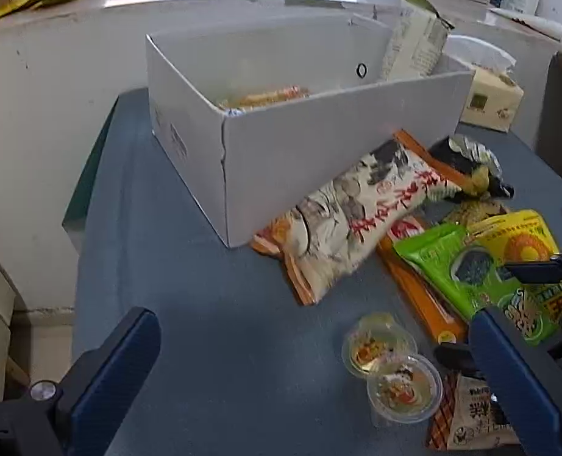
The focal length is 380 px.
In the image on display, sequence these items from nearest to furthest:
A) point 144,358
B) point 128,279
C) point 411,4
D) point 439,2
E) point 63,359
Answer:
point 144,358 < point 128,279 < point 411,4 < point 439,2 < point 63,359

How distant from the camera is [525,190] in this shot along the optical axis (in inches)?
15.37

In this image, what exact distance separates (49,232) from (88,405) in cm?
71.3

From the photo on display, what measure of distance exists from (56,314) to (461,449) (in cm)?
94.1

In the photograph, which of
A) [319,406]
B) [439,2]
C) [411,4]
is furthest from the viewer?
[439,2]

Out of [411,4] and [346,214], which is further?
[411,4]

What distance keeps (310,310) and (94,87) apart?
452 millimetres

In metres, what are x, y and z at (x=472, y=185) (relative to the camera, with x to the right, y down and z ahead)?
(0.185, -0.040, 0.328)

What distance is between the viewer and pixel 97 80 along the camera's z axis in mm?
472

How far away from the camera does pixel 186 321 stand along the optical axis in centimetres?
25.4

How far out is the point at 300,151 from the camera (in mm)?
272

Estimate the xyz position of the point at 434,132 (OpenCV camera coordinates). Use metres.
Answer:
(0.162, -0.100, 0.364)

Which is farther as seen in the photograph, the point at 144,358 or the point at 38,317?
the point at 38,317

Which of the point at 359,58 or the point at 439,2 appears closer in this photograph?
the point at 359,58

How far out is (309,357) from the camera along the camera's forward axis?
241 mm

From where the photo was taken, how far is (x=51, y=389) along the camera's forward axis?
70 mm

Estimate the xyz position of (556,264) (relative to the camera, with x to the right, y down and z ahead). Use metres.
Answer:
(0.206, 0.032, 0.227)

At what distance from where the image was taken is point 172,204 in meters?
0.335

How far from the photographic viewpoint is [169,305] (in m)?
0.262

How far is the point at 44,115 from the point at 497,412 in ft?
2.149

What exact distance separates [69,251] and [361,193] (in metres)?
0.658

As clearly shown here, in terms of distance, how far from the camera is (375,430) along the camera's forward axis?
8.09 inches

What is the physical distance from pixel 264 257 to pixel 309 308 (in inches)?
2.23
